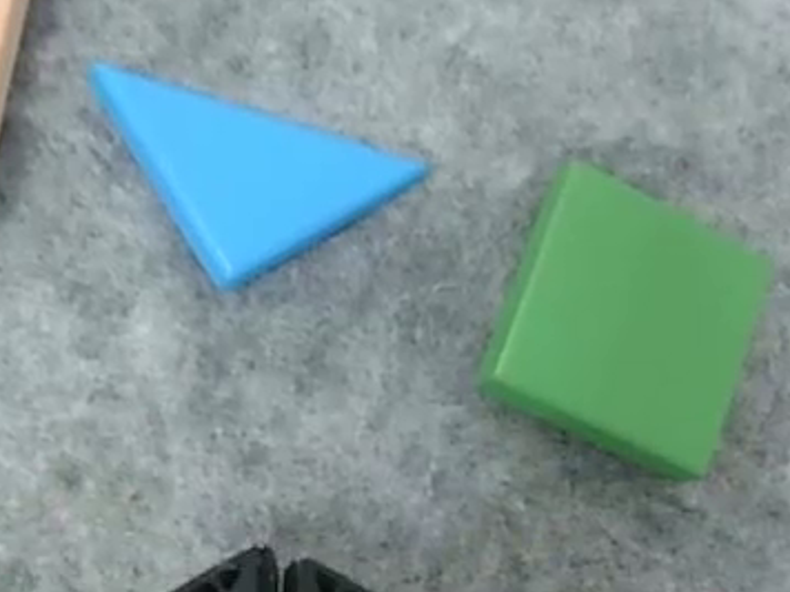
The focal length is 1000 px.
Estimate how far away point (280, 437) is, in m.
0.141
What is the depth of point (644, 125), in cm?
15.8
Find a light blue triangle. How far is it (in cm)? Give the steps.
Position in the image: (249, 182)
Edge pixels: (211, 279), (261, 111)
Apparent size = √((261 - 211)² + (279 - 111)²) = 175 px
Actual size ≈ 2.4 cm
Depth = focal length · actual size / apparent size = 1000 · 2.4 / 175 = 13.7 cm
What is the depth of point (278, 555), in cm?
13.9
